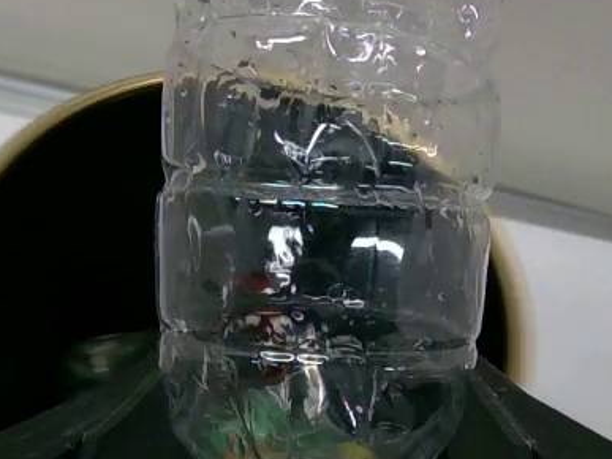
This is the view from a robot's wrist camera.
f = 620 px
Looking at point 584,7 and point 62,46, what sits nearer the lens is point 584,7.
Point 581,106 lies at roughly 57.1 centimetres from the camera.
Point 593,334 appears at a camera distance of 59.2 centimetres.
